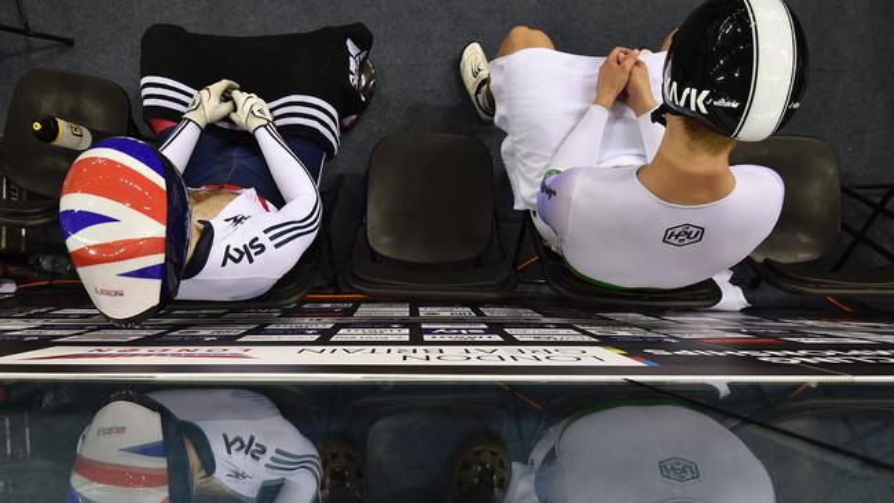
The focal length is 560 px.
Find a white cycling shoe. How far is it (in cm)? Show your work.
Location: (476, 77)
Endpoints: (471, 44), (484, 121)
Span in pixels = √((484 − 471)² + (121 − 44)²) = 78 px
Physical span ≈ 20.3 cm
Distance = focal length × physical span ÷ span in pixels = 560 × 20.3 ÷ 78 = 145.7 cm
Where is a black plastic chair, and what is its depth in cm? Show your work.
Location: (618, 296)
Endpoints: (520, 238), (714, 304)
Span in pixels = √((714 − 520)² + (304 − 238)²) = 205 px
Physical span ≈ 42.0 cm
Distance = focal length × physical span ÷ span in pixels = 560 × 42.0 ÷ 205 = 114.7 cm
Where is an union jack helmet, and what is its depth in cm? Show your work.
Location: (125, 227)
Endpoints: (116, 138), (136, 322)
Span in pixels = √((136 − 116)² + (322 − 138)²) = 185 px
Physical span ≈ 27.9 cm
Distance = focal length × physical span ÷ span in pixels = 560 × 27.9 ÷ 185 = 84.5 cm
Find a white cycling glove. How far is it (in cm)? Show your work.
Location: (212, 103)
Endpoints: (190, 120), (235, 83)
Span in pixels = √((235 − 190)² + (120 − 83)²) = 58 px
Physical span ≈ 12.5 cm
Distance = focal length × physical span ÷ span in pixels = 560 × 12.5 ÷ 58 = 120.7 cm
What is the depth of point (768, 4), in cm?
81.1
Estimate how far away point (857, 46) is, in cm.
159.0
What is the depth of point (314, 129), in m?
1.230
